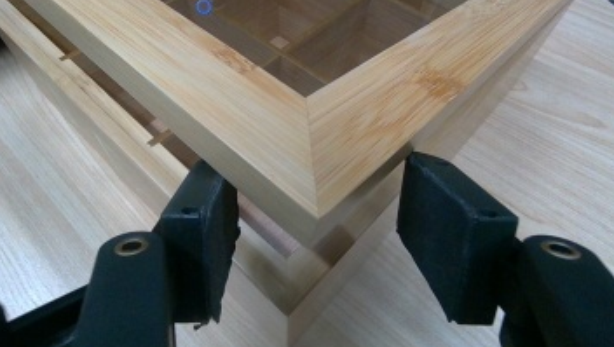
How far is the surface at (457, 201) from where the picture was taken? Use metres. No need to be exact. about 0.08 m
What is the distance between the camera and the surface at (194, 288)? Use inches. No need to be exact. about 3 in
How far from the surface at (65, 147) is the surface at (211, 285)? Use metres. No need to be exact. about 0.20 m
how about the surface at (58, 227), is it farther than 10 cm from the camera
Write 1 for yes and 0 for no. 1
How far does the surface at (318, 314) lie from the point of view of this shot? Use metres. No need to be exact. about 0.18 m
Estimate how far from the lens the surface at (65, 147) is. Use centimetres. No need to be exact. about 23 cm
